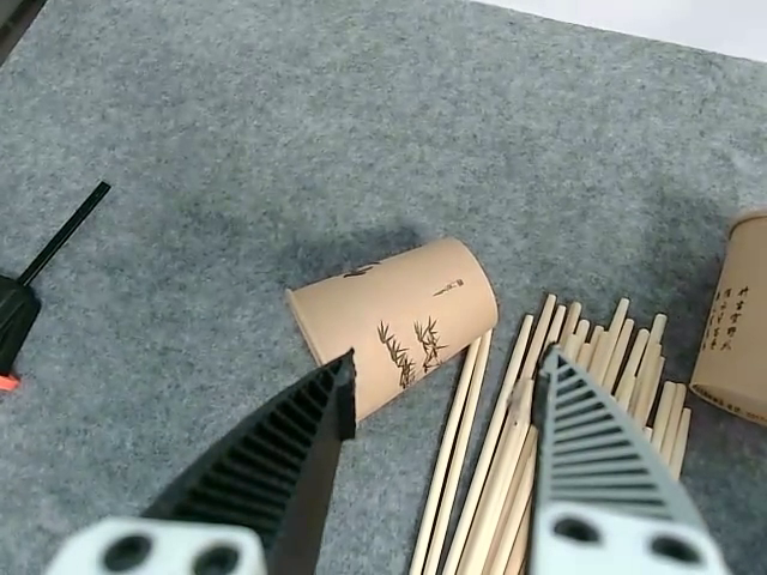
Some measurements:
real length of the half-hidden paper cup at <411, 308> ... 9 cm
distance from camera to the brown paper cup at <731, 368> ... 24 cm
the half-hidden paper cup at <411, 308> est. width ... 6 cm
